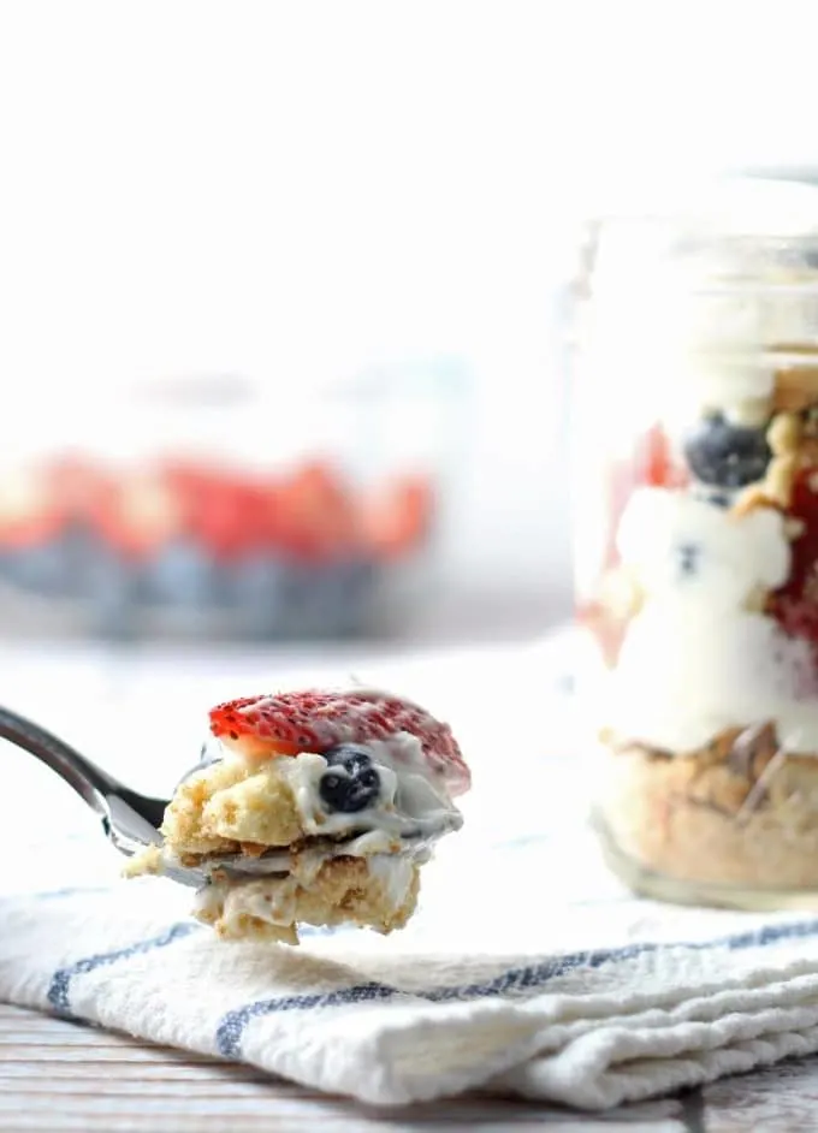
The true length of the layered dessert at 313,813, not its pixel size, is 6cm.
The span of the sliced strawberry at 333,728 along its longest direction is 4cm.
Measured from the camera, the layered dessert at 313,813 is 45cm away.
